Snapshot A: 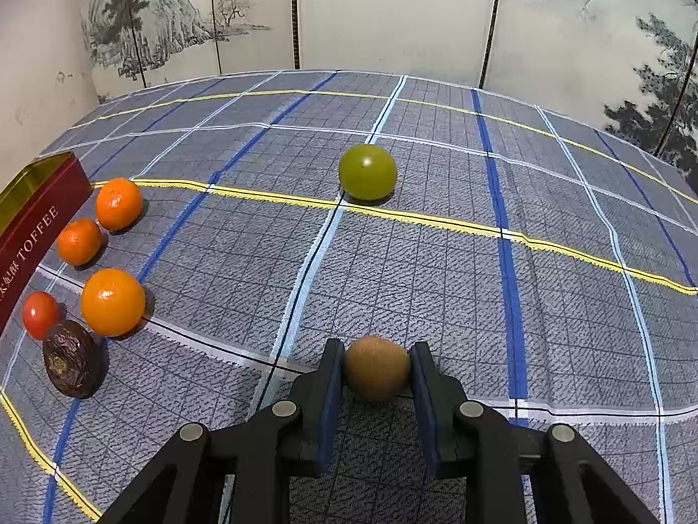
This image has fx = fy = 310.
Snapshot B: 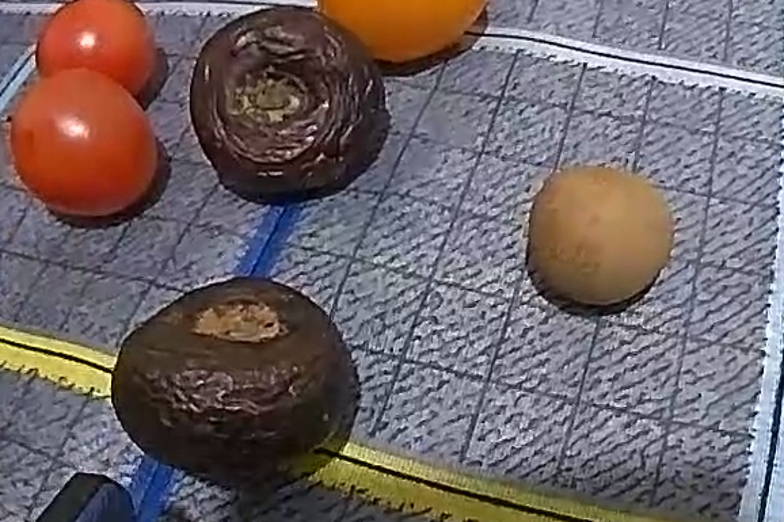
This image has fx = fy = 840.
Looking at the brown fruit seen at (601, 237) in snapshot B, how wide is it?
1.0 inches
